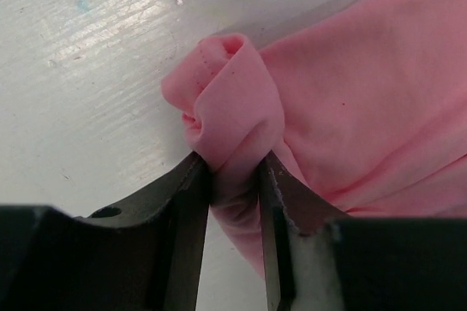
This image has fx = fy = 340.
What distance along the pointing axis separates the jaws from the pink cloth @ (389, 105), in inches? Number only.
1.2

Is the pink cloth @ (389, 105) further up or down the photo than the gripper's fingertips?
up

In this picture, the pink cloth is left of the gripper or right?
right

